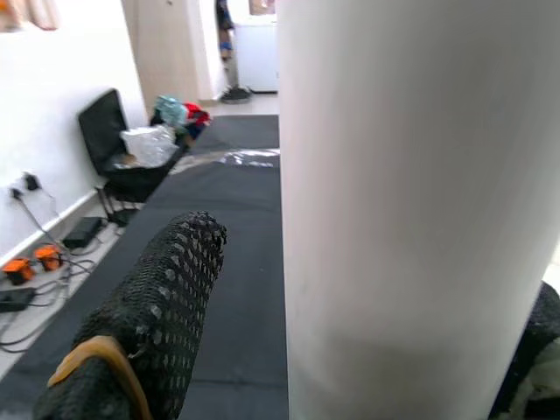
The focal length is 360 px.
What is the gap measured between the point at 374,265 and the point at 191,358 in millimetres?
40

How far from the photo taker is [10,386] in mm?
202

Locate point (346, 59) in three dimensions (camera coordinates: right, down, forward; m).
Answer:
(0.009, -0.021, 0.051)

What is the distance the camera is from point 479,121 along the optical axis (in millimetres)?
47

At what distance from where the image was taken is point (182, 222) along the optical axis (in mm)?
85

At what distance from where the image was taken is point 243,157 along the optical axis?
48.0 centimetres

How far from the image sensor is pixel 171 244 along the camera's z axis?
7.4 cm

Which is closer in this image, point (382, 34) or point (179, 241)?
point (382, 34)

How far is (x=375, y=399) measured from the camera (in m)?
0.062

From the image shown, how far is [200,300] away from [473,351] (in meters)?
0.052

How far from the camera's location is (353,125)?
0.051m

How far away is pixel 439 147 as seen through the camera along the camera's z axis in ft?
0.157

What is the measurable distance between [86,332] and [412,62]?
6.6cm

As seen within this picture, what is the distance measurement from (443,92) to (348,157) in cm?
1.5

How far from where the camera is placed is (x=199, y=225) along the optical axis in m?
0.087

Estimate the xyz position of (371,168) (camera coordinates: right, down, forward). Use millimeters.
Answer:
(13, -5, 52)

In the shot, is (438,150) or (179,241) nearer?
(438,150)

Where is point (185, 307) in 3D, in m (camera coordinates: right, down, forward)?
(-0.019, 0.020, 0.068)

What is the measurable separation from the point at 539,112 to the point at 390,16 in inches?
0.99
